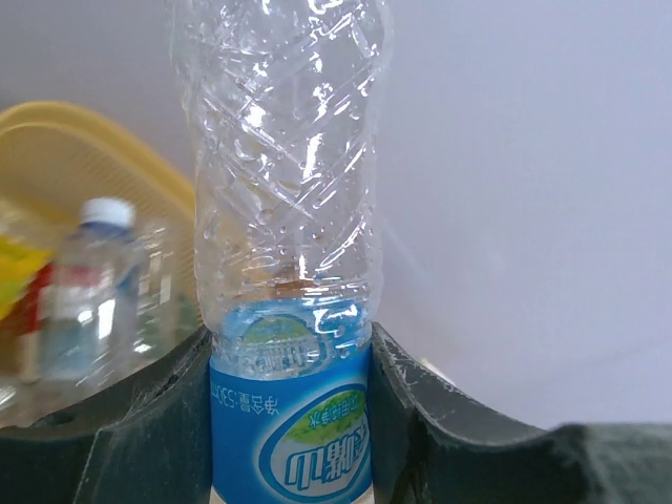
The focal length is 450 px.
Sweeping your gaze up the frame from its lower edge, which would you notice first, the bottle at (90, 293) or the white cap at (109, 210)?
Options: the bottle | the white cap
the bottle
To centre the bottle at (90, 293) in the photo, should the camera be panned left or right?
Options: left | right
left
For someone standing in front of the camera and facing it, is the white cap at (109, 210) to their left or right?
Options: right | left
right
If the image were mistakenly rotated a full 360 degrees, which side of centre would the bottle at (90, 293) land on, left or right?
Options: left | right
left
